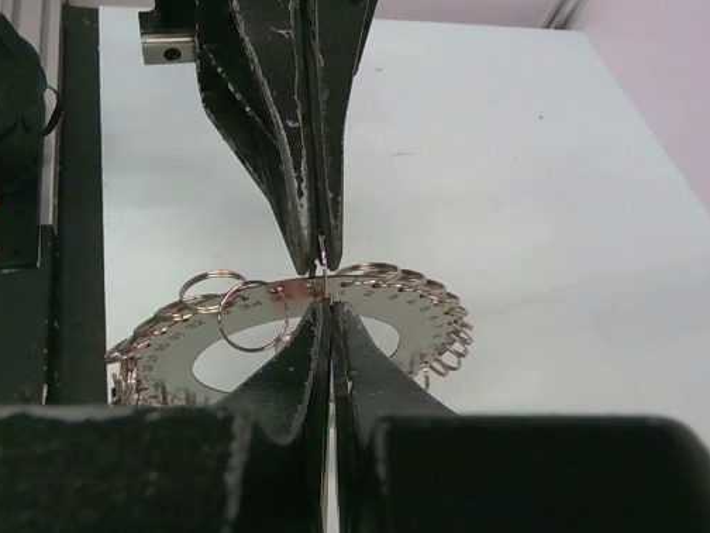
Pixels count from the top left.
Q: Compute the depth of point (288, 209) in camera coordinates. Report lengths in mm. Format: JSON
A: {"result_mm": 173}
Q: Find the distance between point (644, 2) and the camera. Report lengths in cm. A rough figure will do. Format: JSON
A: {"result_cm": 74}
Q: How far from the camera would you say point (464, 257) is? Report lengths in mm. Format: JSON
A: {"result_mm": 564}
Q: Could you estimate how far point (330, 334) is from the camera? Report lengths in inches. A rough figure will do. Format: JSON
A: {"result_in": 5}
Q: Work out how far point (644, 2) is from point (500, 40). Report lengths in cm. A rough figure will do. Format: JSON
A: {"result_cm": 19}
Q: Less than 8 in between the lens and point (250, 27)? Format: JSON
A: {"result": true}
